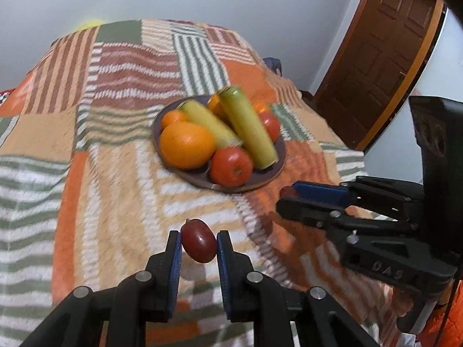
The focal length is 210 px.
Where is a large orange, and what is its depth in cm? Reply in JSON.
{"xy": [186, 144], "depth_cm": 21.5}
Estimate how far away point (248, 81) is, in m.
0.425
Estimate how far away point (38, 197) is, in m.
0.184
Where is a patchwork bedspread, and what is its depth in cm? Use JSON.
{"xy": [58, 193], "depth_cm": 18.6}
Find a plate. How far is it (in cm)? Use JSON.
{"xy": [199, 177], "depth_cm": 23.1}
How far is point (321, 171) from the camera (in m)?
0.289
